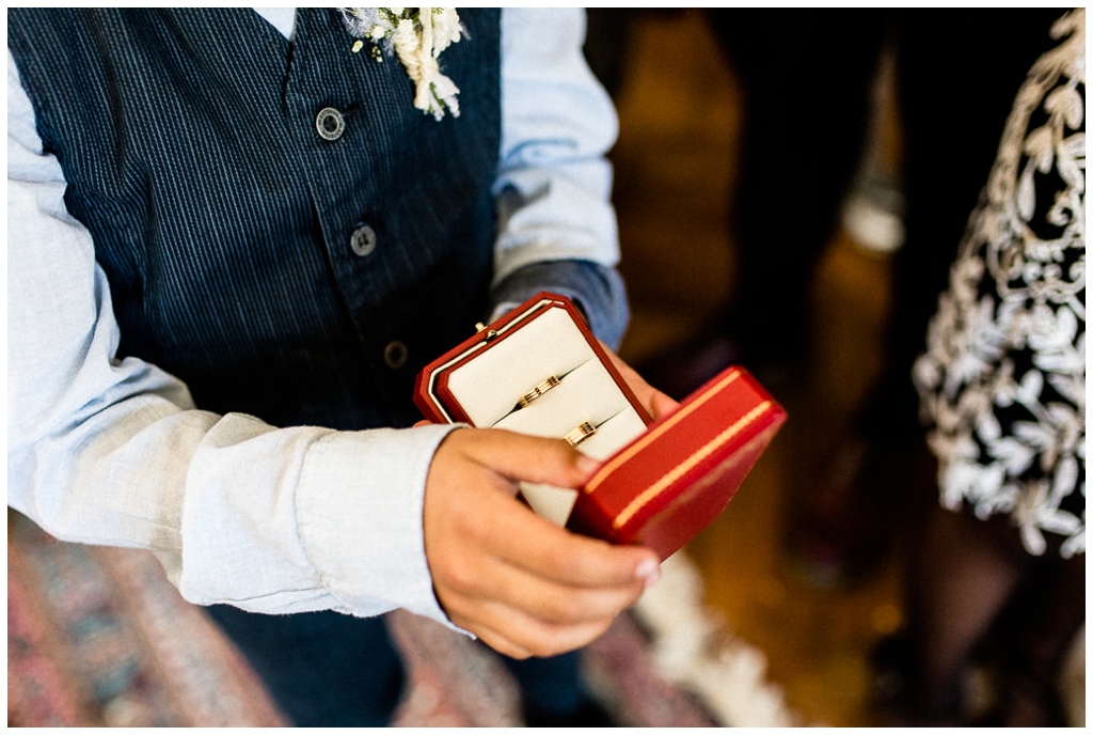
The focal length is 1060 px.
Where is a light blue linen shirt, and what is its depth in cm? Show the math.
Pixel: (243, 464)
Endpoints: (43, 525), (616, 131)
Apparent span = sqrt((616 - 43)^2 + (525 - 131)^2) = 695 px
True span ≈ 28.0 cm
Depth = focal length * true span / apparent span = 1060 * 28.0 / 695 = 42.7 cm
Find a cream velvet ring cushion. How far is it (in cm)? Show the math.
Pixel: (547, 396)
Endpoints: (496, 341), (605, 457)
Apparent span = sqrt((605 - 496)^2 + (457 - 341)^2) = 159 px
True span ≈ 6.7 cm
Depth = focal length * true span / apparent span = 1060 * 6.7 / 159 = 44.7 cm
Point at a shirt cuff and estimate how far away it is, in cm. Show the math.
Pixel: (370, 518)
Endpoints: (364, 431), (377, 612)
Apparent span = sqrt((377 - 364)^2 + (612 - 431)^2) = 181 px
True span ≈ 6.7 cm
Depth = focal length * true span / apparent span = 1060 * 6.7 / 181 = 39.2 cm
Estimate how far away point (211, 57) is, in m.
0.44
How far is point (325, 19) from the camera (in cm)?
44.8
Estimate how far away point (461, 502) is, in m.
0.37
